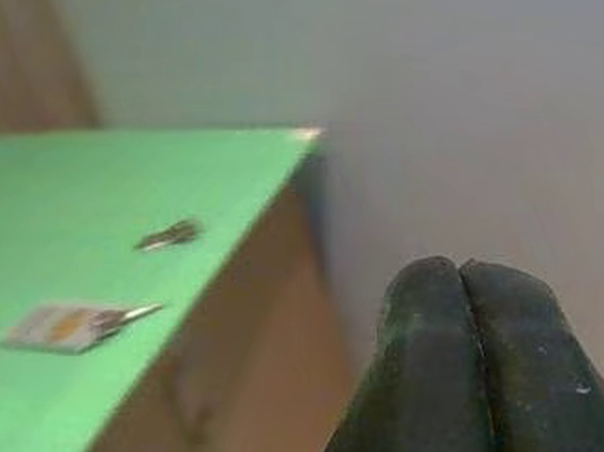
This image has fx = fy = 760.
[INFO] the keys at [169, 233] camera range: 65.3 cm.
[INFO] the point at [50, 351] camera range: 56.2 cm.
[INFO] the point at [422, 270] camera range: 9.1 cm.
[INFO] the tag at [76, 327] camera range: 57.7 cm.
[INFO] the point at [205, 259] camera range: 61.3 cm.
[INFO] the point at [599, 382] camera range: 6.6 cm.
